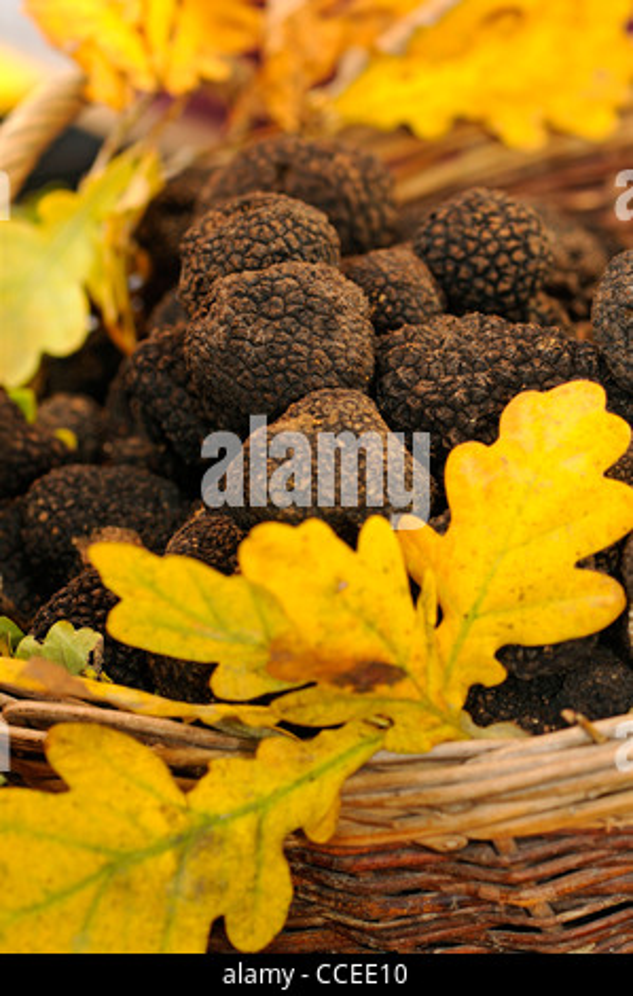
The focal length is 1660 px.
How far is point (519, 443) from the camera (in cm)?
34.1
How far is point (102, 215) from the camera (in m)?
0.48
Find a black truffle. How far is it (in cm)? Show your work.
Position in the image: (471, 374)
Opposite edges: (377, 393), (595, 350)
Apparent size = √((595 − 377)² + (393 − 350)²) = 222 px
Real size ≈ 5.0 cm
Depth = focal length × real size ÷ apparent size = 1660 × 5.0 ÷ 222 = 37.4 cm
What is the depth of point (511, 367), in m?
0.37
